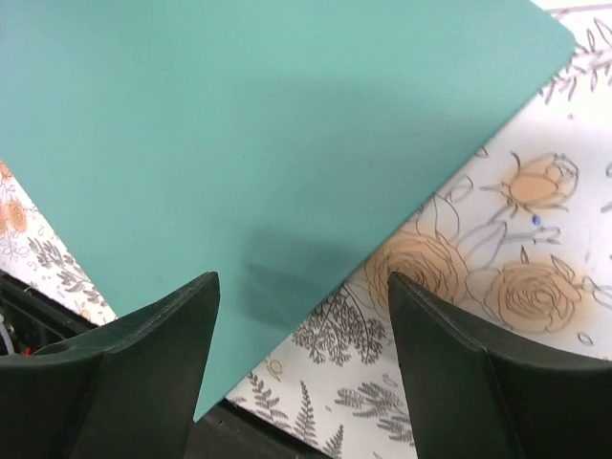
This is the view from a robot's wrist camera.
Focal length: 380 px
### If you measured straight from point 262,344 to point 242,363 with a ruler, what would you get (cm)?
2.1 cm

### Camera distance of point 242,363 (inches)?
8.1 in

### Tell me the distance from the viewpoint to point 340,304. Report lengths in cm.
16.7 cm

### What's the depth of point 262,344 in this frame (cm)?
19.7 cm

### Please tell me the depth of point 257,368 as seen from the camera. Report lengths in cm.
20.4 cm

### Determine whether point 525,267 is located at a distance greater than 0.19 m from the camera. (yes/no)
no

